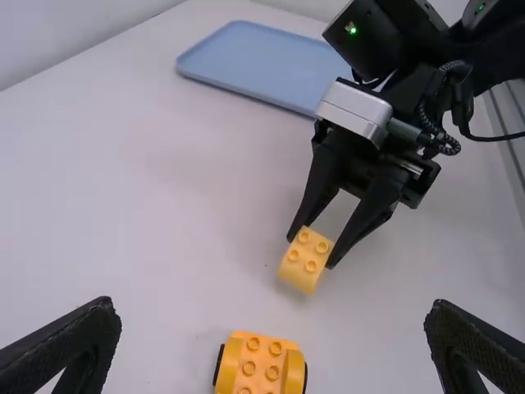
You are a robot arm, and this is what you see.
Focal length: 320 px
how far till the fingertips are even with the yellow block at (303, 263)
A. 535 millimetres
B. 1095 millimetres
C. 261 millimetres
D. 127 millimetres
Answer:
D. 127 millimetres
